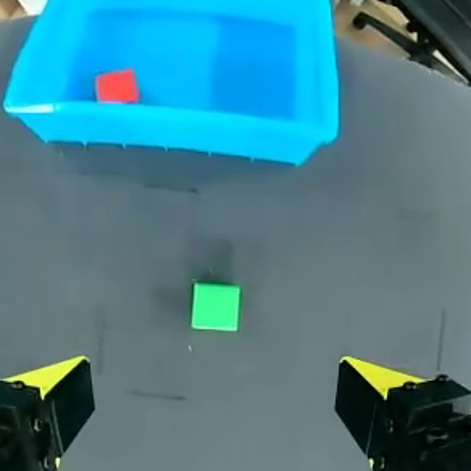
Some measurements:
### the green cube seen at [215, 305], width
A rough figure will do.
3cm

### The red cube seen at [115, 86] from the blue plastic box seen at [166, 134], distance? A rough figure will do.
6cm

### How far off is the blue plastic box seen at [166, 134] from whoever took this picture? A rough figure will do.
23cm

